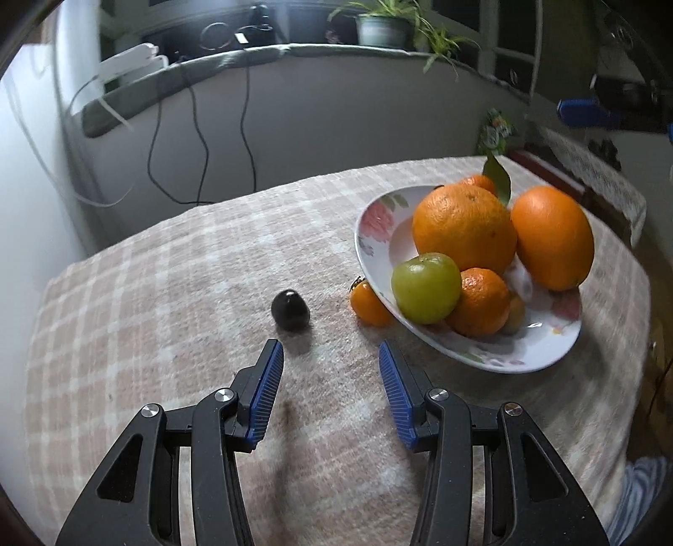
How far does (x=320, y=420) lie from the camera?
11.4 cm

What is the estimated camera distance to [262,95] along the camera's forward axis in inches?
15.63

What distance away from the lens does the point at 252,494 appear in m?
0.08

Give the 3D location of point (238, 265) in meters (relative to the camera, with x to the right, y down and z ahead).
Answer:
(-0.071, -0.011, 0.190)

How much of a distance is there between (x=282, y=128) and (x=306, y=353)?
1.615 feet

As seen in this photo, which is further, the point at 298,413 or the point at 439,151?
the point at 439,151

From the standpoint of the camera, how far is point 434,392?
0.07 metres

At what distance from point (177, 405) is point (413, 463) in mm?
128

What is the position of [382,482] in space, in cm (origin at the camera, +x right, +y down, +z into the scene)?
(2.3, 9.3, 8.9)

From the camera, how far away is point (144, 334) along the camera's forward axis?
14.4 cm

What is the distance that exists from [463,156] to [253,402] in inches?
38.37

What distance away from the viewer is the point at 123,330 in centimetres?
14.4

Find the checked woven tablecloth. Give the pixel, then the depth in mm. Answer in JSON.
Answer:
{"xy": [168, 294], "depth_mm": 169}

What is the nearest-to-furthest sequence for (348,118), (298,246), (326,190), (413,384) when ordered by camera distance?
(413,384)
(298,246)
(326,190)
(348,118)

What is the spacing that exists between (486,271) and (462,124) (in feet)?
2.70

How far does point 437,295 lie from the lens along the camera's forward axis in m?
0.11

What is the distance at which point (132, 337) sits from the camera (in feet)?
0.46

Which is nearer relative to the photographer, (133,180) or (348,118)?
(133,180)
